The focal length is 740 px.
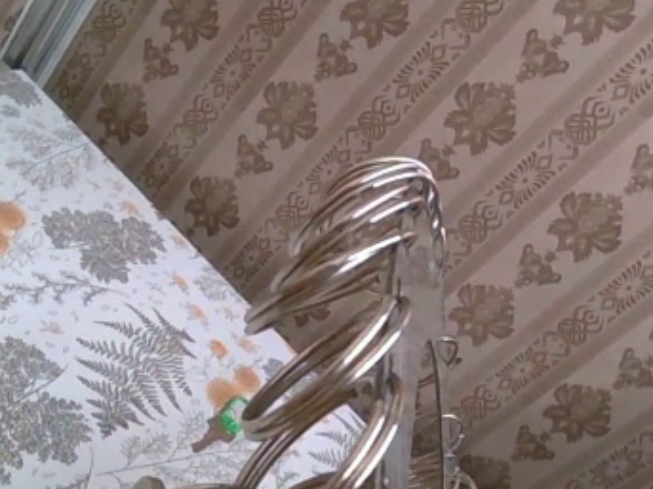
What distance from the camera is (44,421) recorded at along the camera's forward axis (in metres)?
0.508

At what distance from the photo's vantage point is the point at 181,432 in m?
0.585

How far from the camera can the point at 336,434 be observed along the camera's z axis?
711 millimetres

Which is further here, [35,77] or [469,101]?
[35,77]

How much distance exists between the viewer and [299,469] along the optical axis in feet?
2.109

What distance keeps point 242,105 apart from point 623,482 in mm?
554

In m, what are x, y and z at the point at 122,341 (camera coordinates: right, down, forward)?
(-0.169, 0.081, 0.613)

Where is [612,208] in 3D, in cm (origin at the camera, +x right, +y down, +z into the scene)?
(26.3, -3.3, 68.2)

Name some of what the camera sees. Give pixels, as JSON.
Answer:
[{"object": "rings", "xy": [227, 415]}]

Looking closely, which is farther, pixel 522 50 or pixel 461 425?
pixel 461 425

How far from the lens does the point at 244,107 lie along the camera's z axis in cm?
78.1

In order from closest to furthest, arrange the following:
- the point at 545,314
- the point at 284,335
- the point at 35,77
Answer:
the point at 545,314
the point at 284,335
the point at 35,77

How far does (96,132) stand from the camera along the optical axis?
2.800 ft

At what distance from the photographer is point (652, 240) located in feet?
2.218

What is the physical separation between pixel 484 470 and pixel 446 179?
0.321 metres

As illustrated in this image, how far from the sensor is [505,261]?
0.727 meters

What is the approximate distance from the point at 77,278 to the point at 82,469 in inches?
7.26

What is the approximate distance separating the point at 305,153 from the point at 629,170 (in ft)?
1.024
